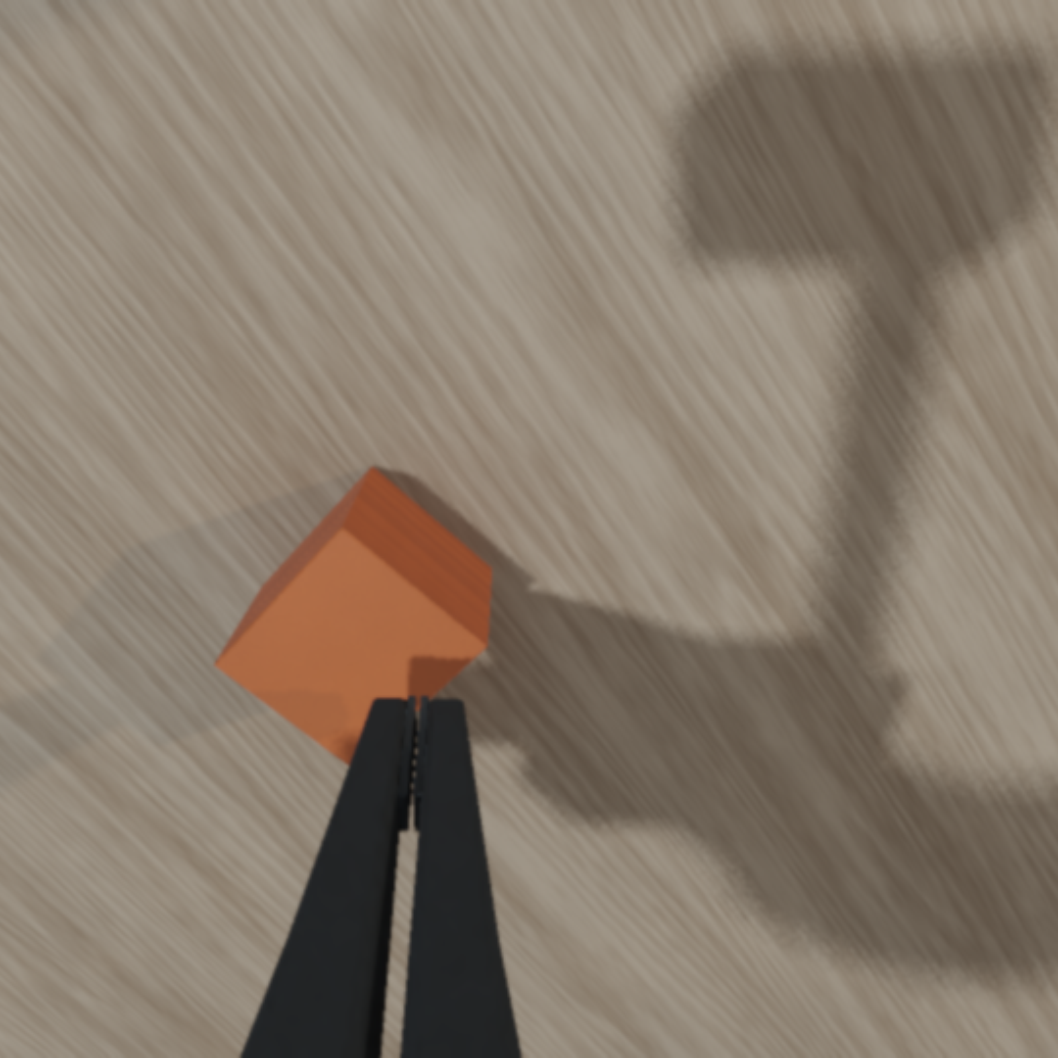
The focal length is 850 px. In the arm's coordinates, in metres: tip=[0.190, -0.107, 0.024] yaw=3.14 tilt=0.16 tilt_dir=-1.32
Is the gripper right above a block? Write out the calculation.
Block: pixel (361, 616)
Where the gripper would land: (426, 669)
Offset right in the picture ≈ -0.012 m
Offset up in the picture ≈ 0.012 m
Picture right, in the arm's axes = (cos(yaw), sin(yaw)) = (cos(3.14), sin(3.14)) = (-1.000, 0.002)
Picture up, in the arm's axes = (-sin(yaw), cos(yaw)) = (-0.002, -1.000)
Move = offset right × picture right + offset up × picture up = -0.012 × (-1.000, 0.002) + 0.012 × (-0.002, -1.000) = (0.012, -0.012) m
Goal = tip + move = (0.190, -0.107) + (0.012, -0.012) = (0.202, -0.119) m
Length of the move = √(0.012² + (-0.012)²) = 0.017 m
Lined up (within 0.02 m)? 0.017 < 0.02, so yes
